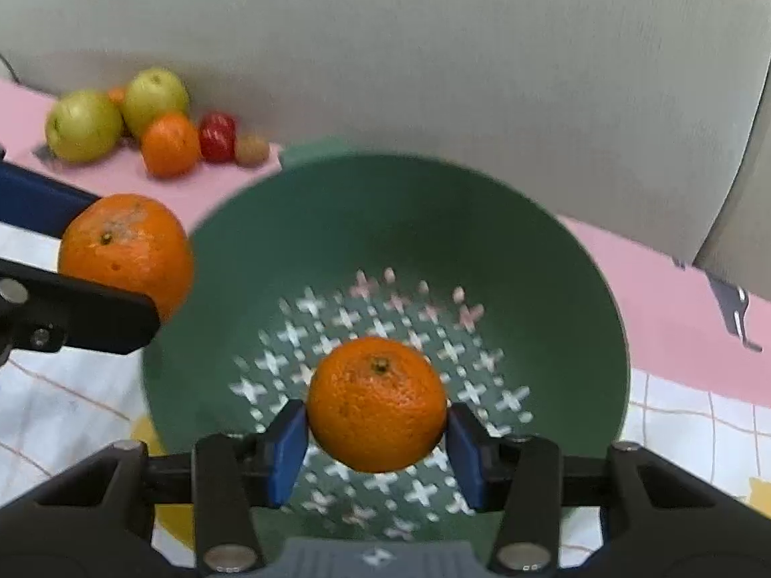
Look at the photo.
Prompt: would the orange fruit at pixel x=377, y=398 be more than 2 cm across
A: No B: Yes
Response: B

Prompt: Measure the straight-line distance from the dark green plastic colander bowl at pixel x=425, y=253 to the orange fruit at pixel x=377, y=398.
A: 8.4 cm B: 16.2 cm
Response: B

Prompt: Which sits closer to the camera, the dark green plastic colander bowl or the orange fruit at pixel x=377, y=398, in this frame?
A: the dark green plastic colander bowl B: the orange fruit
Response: B

